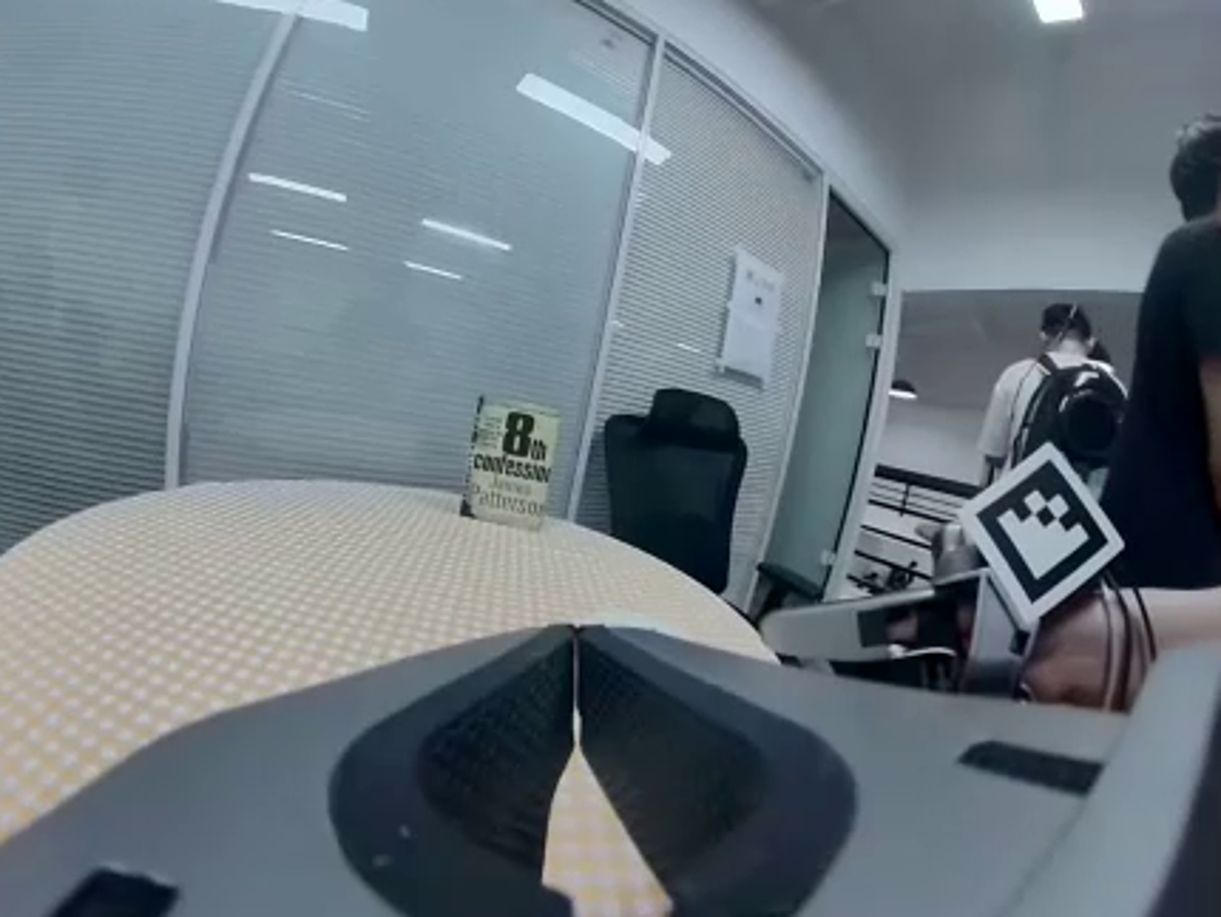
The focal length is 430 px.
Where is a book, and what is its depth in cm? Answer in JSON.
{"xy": [512, 461], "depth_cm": 84.3}
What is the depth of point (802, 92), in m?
1.589
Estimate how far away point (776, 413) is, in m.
1.745
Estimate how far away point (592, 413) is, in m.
1.290
